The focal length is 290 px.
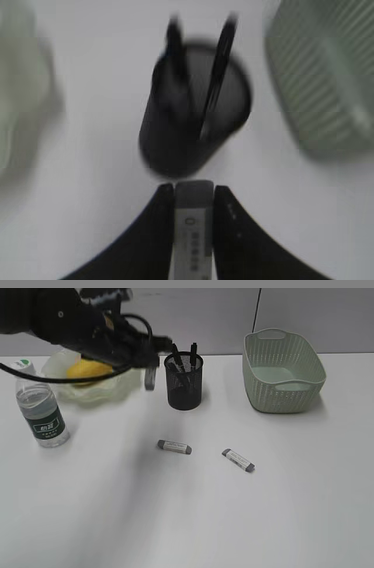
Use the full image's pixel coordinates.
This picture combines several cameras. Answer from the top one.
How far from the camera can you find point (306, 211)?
0.291 metres

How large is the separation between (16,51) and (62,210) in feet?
0.427

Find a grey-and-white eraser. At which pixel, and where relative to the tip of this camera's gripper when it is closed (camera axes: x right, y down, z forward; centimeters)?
(194,234), offset (0.0, 0.5, -0.9)

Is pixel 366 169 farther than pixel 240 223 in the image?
Yes

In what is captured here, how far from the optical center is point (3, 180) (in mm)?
233

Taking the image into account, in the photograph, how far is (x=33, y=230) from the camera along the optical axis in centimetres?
22.8

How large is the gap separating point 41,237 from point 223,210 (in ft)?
0.630

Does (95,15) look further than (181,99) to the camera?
Yes

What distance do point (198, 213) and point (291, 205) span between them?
0.212 metres

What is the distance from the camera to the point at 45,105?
257 millimetres

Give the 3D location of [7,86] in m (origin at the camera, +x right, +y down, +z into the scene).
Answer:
(-0.133, -0.032, 0.216)

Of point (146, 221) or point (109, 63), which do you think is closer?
point (146, 221)

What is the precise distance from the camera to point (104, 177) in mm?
252

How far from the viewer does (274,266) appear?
0.216ft

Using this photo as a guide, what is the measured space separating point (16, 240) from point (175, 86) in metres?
0.172

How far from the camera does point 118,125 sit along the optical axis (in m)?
0.268

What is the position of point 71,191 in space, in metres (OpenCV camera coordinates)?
(-0.097, 0.052, 0.243)

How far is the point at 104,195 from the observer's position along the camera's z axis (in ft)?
0.814
